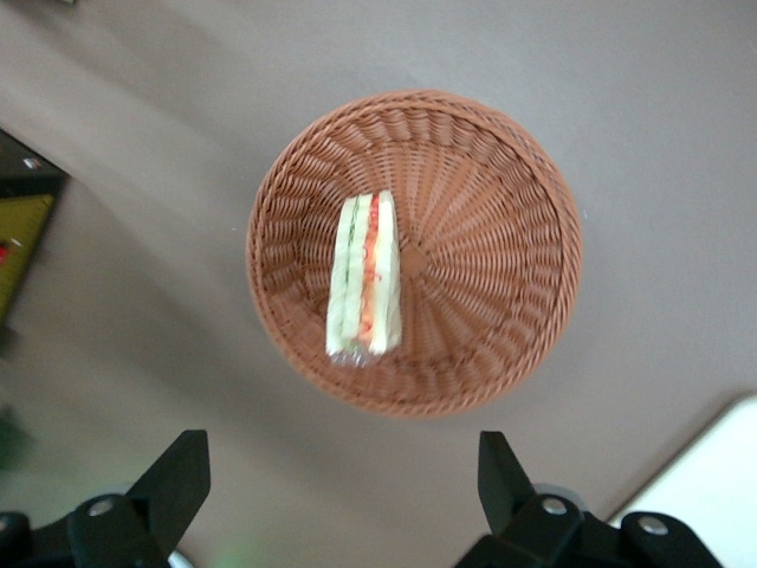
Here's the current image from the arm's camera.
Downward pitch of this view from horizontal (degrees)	73
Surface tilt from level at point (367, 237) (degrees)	42
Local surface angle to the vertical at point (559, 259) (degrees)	25
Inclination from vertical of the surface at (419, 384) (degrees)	36
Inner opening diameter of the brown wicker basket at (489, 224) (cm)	27.5
